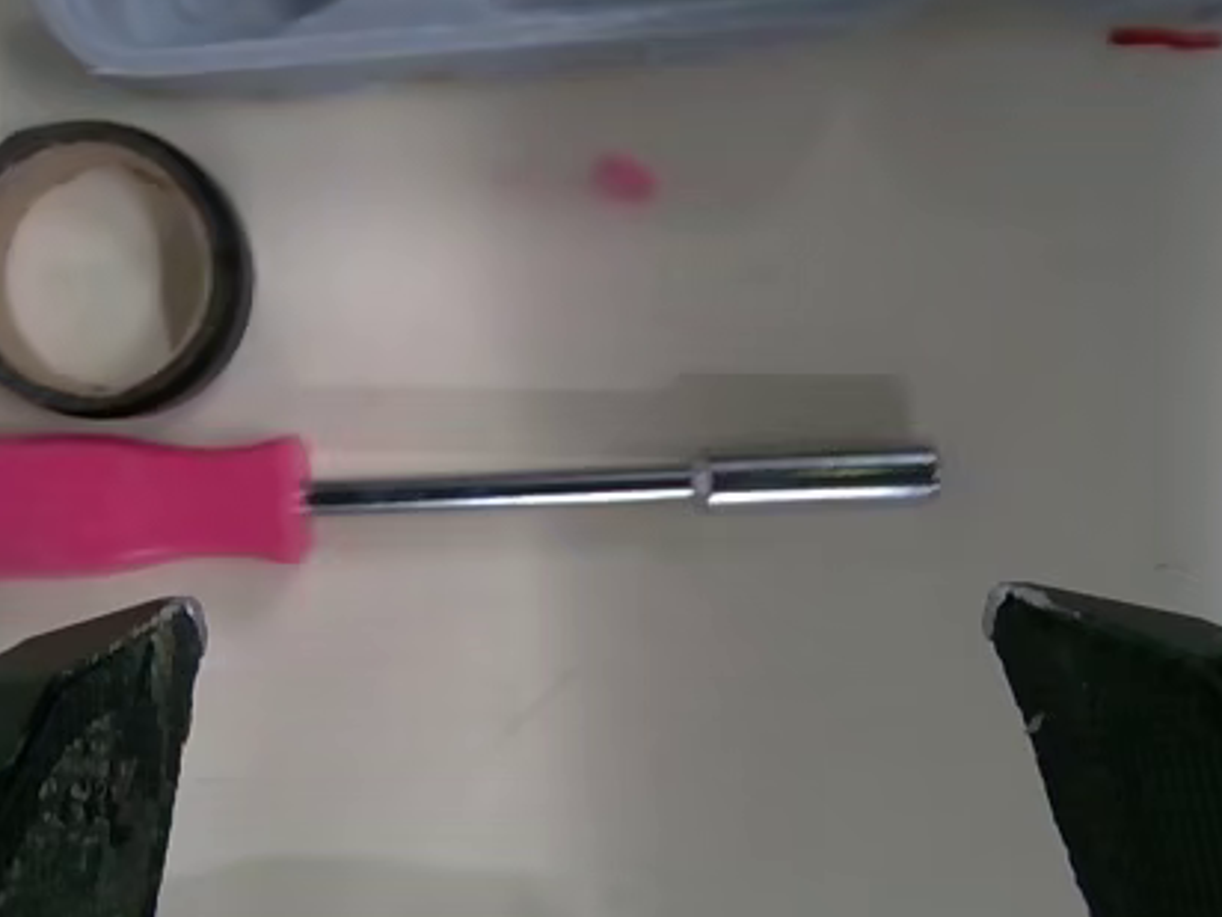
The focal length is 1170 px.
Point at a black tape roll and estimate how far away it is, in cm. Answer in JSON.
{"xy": [209, 307], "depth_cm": 15.5}
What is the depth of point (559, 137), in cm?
15.6
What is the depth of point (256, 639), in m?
0.163
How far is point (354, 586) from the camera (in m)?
0.162
